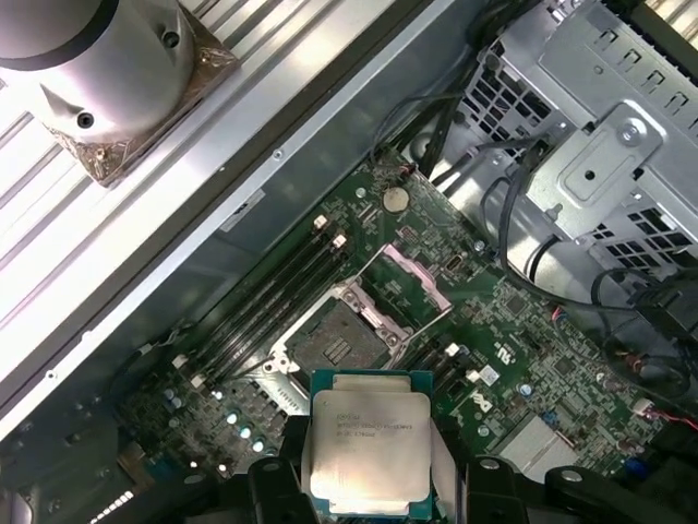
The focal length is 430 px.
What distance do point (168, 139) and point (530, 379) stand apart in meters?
0.35

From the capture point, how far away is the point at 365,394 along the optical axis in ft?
0.52

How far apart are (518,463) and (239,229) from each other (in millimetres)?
259

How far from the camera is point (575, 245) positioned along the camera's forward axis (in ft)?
1.14

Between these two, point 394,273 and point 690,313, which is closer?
point 690,313

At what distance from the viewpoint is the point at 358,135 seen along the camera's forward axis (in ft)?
0.92

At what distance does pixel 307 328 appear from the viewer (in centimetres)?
33.1

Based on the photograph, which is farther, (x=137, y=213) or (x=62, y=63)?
(x=137, y=213)

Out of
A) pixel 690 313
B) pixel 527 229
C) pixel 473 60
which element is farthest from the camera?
pixel 527 229

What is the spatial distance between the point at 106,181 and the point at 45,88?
8.2cm

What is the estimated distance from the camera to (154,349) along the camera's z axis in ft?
1.00

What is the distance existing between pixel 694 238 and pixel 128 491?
1.296ft

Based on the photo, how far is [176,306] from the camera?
0.921 feet

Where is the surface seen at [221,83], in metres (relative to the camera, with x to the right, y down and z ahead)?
(-0.107, -0.158, 0.372)

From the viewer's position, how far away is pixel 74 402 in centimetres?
25.6

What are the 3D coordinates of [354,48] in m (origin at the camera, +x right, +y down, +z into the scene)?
(0.004, -0.098, 0.193)

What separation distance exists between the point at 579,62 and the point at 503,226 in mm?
108

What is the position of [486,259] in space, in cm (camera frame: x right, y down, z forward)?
(10.9, -0.6, 33.5)

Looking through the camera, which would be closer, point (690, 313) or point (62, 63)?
point (690, 313)

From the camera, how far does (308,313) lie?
333mm

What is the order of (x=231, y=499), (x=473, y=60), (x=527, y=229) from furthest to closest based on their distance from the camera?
1. (x=527, y=229)
2. (x=473, y=60)
3. (x=231, y=499)

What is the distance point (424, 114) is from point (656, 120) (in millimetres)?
162

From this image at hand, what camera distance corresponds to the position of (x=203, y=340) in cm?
33.2
